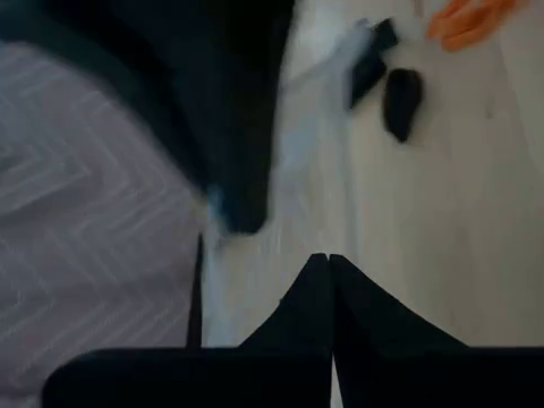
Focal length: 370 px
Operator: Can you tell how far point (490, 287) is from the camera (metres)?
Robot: 0.189
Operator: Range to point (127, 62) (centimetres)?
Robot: 9.2
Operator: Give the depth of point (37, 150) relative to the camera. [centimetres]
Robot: 97.6
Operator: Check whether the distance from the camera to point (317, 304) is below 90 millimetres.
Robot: Yep
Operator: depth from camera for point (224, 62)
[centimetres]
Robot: 8.5
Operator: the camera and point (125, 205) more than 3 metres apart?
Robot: Nope
